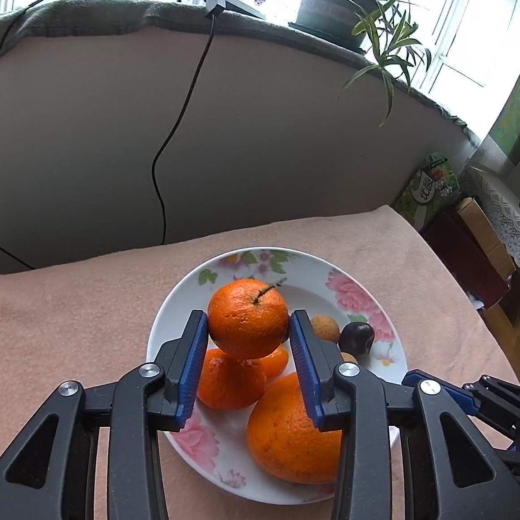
the orange at (248, 314) how wide
Measure in mm. Reply in plain English. The estimated width of the orange at (248, 314) is 34 millimetres.
How far apart, point to point, are the orange at (248, 314) and the floral plate at (213, 442)? Measure in mm. Reply in plain English. The 3D distance between the orange at (248, 314) and the floral plate at (213, 442) comes to 81 millimetres.
Can you tell how far the floral plate is from the camera? Measure in mm. Reply in plain English. Along the camera's viewing axis, the floral plate is 120 millimetres out.
